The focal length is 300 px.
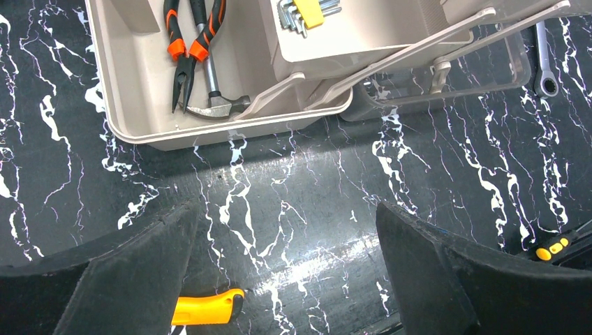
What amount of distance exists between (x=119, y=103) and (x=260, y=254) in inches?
8.42

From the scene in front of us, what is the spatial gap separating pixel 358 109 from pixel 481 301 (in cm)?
30.3

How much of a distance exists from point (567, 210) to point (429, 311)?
532mm

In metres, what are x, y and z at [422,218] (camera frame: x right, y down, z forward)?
(0.178, 0.064, 0.405)

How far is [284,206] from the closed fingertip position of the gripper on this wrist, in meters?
0.219

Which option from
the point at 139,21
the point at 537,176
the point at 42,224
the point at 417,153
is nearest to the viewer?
the point at 42,224

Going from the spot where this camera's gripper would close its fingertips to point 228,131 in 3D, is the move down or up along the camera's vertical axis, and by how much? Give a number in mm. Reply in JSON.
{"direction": "up", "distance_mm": 54}

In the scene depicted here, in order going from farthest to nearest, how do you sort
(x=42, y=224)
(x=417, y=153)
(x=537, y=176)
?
(x=537, y=176) > (x=417, y=153) > (x=42, y=224)

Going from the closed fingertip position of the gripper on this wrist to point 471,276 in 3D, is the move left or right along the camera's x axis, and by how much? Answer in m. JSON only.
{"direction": "right", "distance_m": 0.046}

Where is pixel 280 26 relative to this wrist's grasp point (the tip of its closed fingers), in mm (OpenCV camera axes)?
(-6, -134, 93)

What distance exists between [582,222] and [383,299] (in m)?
0.356

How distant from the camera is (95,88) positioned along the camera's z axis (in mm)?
340

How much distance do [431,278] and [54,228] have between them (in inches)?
14.34

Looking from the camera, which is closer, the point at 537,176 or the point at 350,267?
the point at 350,267

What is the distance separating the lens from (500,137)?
0.453 metres

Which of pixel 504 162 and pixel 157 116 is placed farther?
pixel 504 162

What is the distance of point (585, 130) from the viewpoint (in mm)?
492

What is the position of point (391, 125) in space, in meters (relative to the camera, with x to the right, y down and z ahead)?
(0.139, -0.062, 0.416)

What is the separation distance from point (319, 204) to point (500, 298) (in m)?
0.315

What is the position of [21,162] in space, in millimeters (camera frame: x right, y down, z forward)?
(-283, -8, 313)

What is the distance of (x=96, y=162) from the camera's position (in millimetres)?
329

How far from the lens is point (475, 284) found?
0.232ft

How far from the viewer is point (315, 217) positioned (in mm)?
373

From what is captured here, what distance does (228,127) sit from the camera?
0.266m

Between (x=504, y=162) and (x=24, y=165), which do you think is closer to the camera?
(x=24, y=165)

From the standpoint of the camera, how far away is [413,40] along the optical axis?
28.6 cm

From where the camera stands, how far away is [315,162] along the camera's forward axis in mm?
384
